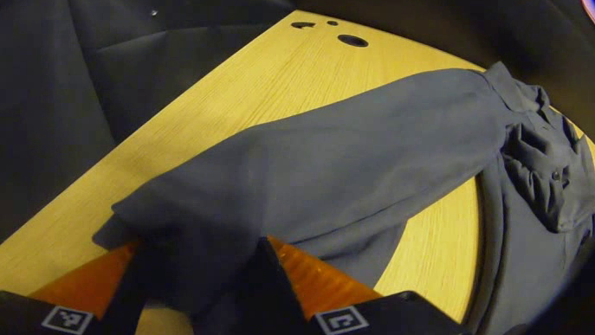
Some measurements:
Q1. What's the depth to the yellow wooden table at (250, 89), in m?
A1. ~0.289 metres

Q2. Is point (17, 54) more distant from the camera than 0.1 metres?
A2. yes

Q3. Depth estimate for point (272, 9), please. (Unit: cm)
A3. ~49.9 centimetres

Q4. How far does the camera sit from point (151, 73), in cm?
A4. ~47.2 centimetres

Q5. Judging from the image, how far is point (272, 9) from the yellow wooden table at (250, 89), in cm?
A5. ~34.9 centimetres

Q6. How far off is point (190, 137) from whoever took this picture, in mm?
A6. ~221 millimetres

